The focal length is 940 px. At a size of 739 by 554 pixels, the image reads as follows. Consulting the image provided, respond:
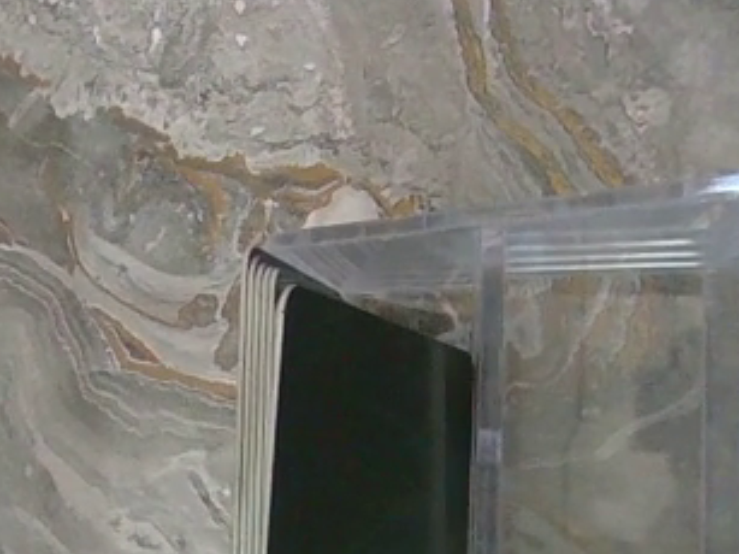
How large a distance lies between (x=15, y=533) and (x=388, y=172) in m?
0.11

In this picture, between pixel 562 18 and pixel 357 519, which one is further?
pixel 562 18

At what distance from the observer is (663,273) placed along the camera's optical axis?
145mm

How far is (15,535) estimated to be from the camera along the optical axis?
0.20m

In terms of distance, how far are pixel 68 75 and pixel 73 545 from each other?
4.05 inches

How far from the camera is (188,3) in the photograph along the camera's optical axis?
0.631ft

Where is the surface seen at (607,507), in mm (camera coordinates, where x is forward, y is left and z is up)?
(143, -35, -34)

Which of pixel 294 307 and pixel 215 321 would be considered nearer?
pixel 294 307

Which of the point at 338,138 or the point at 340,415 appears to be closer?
the point at 340,415

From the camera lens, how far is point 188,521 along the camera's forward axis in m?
0.18

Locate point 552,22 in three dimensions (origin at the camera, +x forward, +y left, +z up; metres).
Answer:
(0.157, -0.028, 0.040)

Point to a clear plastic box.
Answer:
[680, 364]

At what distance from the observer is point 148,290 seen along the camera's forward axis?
18.8 cm

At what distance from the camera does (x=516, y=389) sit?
152 millimetres

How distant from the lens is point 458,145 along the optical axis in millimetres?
162

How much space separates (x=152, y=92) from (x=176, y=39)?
0.01 m

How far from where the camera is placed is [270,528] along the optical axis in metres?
0.10
